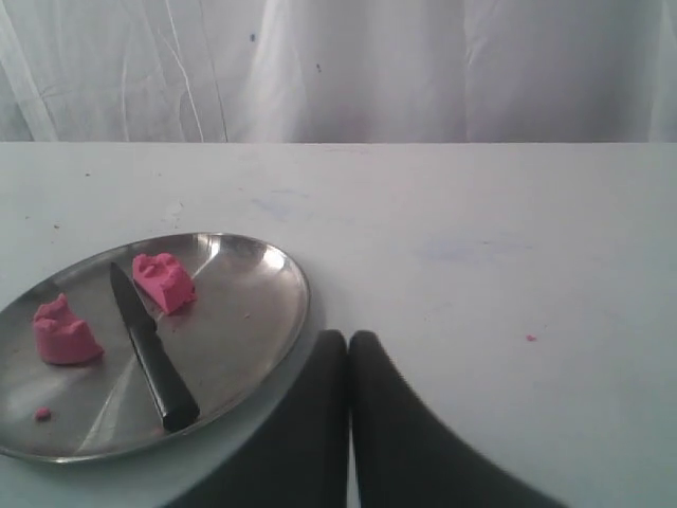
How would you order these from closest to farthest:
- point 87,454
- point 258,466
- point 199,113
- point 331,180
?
1. point 258,466
2. point 87,454
3. point 331,180
4. point 199,113

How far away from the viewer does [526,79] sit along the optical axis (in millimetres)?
723

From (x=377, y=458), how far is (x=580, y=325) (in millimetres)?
364

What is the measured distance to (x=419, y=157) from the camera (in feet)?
2.304

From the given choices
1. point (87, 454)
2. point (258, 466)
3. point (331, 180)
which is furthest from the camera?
point (331, 180)

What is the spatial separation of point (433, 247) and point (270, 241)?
0.534ft

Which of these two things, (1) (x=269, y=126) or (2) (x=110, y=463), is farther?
(1) (x=269, y=126)

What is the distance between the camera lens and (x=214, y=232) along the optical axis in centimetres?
55.6

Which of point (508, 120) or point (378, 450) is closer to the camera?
point (378, 450)

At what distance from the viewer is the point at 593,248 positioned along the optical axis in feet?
1.554

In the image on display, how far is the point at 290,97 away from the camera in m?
0.830

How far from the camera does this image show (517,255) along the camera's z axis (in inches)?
18.63

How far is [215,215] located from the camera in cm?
59.2

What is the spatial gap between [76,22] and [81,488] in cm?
78.7

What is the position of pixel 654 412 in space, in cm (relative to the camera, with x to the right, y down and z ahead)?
(18.8, 10.9, 31.2)

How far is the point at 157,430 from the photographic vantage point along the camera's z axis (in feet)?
1.045

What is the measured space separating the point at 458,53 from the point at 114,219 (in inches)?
19.73

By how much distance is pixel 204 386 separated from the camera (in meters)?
0.354

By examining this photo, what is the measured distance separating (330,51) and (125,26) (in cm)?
33.9

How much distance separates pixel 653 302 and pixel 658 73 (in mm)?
414

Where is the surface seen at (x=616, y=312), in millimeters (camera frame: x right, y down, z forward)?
(209, 63, 394)

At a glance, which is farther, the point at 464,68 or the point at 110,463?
the point at 464,68

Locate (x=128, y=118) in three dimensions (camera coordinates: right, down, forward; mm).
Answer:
(-369, -197, 928)
